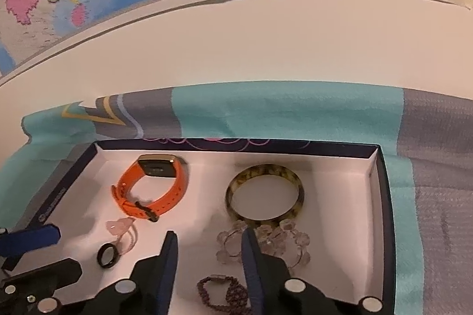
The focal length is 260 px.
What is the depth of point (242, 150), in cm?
22.0
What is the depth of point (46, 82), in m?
0.399
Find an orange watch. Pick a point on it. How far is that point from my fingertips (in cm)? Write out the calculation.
Where the fingertips would meet: pixel (210, 245), depth ≈ 12.9 cm
Orange watch: pixel (148, 165), depth ≈ 24.3 cm
Ahead = object depth − fingertip depth = 24.3 − 12.9 = 11.4 cm
Right of the fingertips ≈ -5.8 cm
Down from the fingertips ≈ -4.5 cm
Distance = √(ahead² + right² + down²) = √(11.4² + (-5.8)² + (-4.5)²) = 13.6 cm
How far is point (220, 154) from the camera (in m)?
0.232
